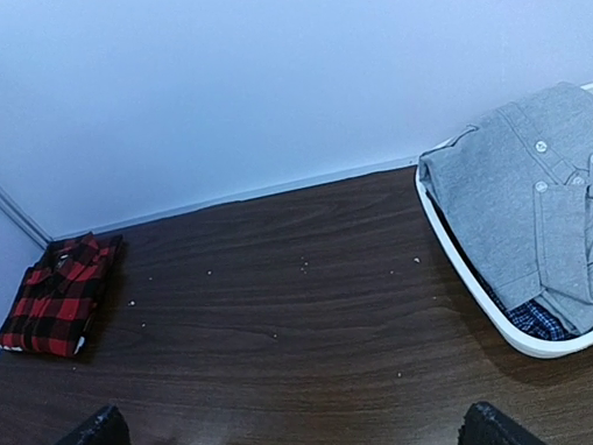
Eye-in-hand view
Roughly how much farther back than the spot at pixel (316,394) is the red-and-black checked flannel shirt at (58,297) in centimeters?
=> 20.7 cm
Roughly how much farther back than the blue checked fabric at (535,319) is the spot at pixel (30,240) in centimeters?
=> 50.9 cm
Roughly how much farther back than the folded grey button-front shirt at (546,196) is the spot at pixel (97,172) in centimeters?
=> 33.5 cm
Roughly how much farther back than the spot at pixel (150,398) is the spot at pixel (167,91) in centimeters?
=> 9.1 cm
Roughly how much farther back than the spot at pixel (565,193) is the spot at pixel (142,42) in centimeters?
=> 15.7 cm
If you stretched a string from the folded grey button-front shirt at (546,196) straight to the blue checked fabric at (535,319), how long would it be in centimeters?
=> 11.5 cm
